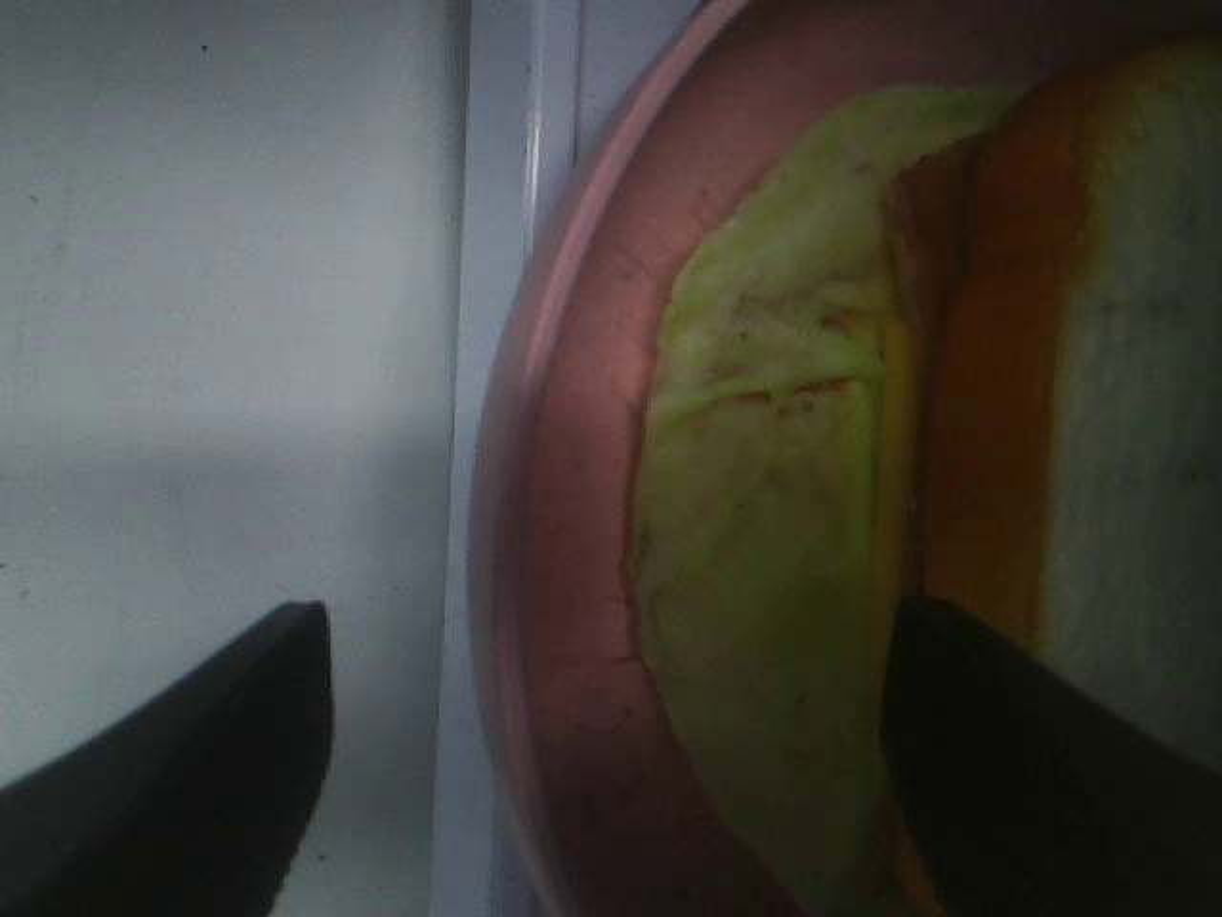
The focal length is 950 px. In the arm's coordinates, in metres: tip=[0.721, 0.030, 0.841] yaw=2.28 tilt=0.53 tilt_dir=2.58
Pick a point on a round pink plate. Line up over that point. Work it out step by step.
Round pink plate: pixel (575, 633)
Going straight down, the gripper lands at: (383, 487)
Offset right in the image: about 0.011 m
Offset up in the image: about -0.009 m
Image right, in the arm's axes = (cos(yaw), sin(yaw)) = (cos(2.28), sin(2.28)) = (-0.651, 0.759)
Image up, in the arm's axes = (-sin(yaw), cos(yaw)) = (-0.759, -0.651)
Move = offset right * image right + offset up * image up = 0.011 * (-0.651, 0.759) + (-0.009) * (-0.759, -0.651) = (0.000, 0.014) m
New position = tip + move = (0.721, 0.030) + (0.000, 0.014) = (0.721, 0.044) m
Distance to move = sqrt(0.000^2 + 0.014^2) = 0.014 m
Lined up before moving (within 0.02 m)? 0.014 < 0.02, so yes
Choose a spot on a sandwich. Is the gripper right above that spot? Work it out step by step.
Sandwich: pixel (802, 461)
Going straight down, the gripper lands at: (383, 487)
Offset right in the image: about 0.051 m
Offset up in the image: about 0.015 m
Image right, in the arm's axes = (cos(yaw), sin(yaw)) = (cos(2.28), sin(2.28)) = (-0.651, 0.759)
Image up, in the arm's axes = (-sin(yaw), cos(yaw)) = (-0.759, -0.651)
Move = offset right * image right + offset up * image up = 0.051 * (-0.651, 0.759) + 0.015 * (-0.759, -0.651) = (-0.045, 0.029) m
New position = tip + move = (0.721, 0.030) + (-0.045, 0.029) = (0.676, 0.059) m
Distance to move = sqrt((-0.045)^2 + 0.029^2) = 0.054 m
Lined up (within 0.02 m)? 0.054 >= 0.02, so no
